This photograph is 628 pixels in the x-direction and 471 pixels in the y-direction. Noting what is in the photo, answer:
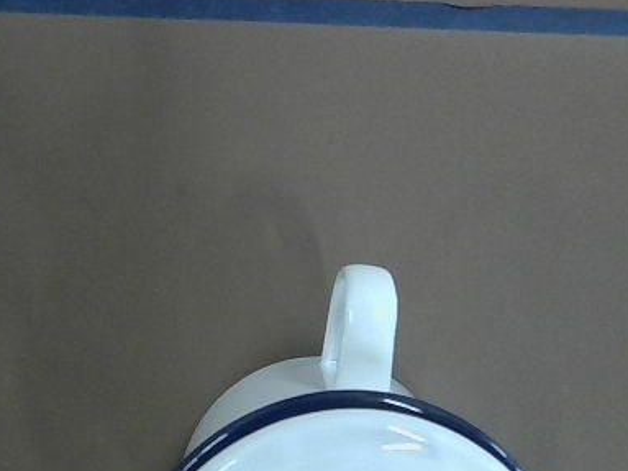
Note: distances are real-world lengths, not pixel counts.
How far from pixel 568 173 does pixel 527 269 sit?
0.128 ft

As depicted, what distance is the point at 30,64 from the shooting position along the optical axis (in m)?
0.270

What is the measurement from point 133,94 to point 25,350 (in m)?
0.100

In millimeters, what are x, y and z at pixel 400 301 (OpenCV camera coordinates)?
(32, 24, 281)

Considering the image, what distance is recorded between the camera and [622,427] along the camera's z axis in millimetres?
287

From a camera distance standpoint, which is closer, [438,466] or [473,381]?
[438,466]

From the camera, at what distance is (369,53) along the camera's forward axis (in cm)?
27.9

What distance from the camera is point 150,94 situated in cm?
27.3

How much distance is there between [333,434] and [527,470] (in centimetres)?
14.1

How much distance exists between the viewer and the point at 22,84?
0.270 meters

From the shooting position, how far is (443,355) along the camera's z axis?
0.282 metres

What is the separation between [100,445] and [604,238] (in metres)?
0.200

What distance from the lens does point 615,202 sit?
287 mm

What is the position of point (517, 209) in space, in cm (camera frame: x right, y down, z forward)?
(7.5, -1.0, 28.4)

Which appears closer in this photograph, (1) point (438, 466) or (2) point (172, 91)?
(1) point (438, 466)

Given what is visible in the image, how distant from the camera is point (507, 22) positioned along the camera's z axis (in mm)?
283

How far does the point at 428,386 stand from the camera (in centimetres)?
28.2

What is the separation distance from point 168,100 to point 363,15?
77mm

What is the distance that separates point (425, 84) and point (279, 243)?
7.9 cm

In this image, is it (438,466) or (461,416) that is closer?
(438,466)

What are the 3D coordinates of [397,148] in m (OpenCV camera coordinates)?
(0.031, -0.032, 0.280)
